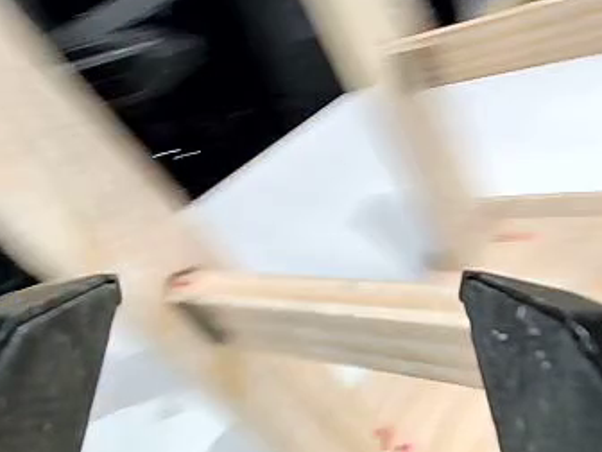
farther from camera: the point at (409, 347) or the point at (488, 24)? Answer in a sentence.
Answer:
The point at (488, 24) is farther.
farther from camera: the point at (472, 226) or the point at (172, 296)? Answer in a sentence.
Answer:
The point at (472, 226) is farther.
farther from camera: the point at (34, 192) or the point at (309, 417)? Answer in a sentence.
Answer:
The point at (309, 417) is farther.
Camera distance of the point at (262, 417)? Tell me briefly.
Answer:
Estimated at 18.6 cm.
